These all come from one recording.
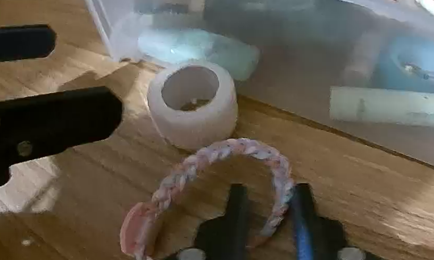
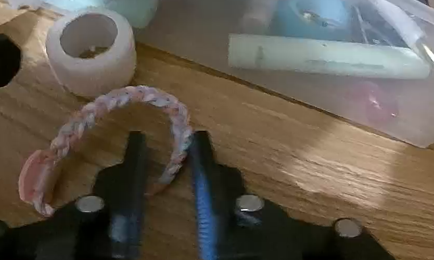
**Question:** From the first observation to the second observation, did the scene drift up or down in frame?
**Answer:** Up

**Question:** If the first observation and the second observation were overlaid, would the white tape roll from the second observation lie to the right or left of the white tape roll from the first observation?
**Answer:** Left

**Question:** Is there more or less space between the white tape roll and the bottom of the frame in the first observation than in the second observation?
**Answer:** Less

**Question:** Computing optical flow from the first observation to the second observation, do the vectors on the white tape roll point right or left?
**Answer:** Left

